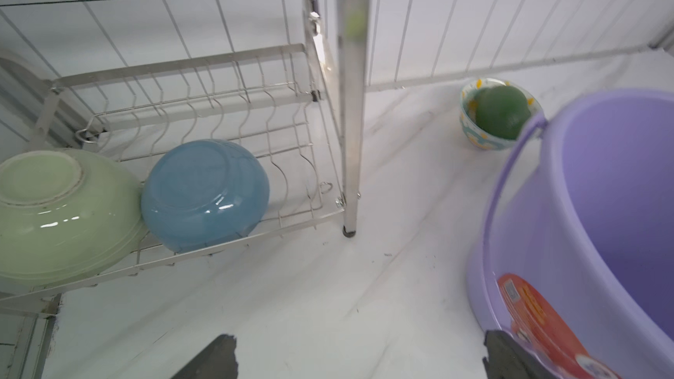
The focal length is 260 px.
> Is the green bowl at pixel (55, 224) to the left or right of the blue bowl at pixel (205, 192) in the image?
Left
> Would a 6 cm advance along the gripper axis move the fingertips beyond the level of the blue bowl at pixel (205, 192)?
No
